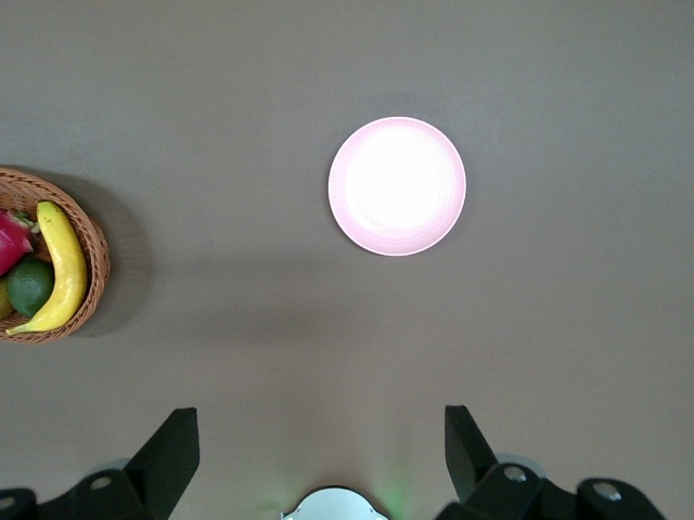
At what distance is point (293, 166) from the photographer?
0.62 meters

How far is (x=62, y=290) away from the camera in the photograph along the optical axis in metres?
0.57

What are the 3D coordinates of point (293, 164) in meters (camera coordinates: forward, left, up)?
(0.617, 0.083, 0.144)

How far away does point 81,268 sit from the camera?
589mm

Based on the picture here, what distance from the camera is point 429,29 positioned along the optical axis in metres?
0.58

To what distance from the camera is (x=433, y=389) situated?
0.68 meters

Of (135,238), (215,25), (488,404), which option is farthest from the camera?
(488,404)

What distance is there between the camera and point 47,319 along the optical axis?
1.902 feet

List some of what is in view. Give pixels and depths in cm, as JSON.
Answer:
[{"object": "banana", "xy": [61, 267], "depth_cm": 57.4}, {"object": "pink plate", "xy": [398, 186], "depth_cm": 61.5}]

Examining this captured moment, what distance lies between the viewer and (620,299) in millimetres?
653

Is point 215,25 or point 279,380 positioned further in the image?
point 279,380

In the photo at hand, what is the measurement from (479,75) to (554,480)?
67.3 cm

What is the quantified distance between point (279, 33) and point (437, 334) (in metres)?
0.50

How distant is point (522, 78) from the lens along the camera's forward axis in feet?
1.95

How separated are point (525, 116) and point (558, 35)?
0.12 metres

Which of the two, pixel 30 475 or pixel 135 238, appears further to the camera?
pixel 30 475

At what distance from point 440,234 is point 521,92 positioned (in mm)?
232

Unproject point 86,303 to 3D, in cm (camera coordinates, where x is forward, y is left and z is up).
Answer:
(59.2, 37.5, -6.0)
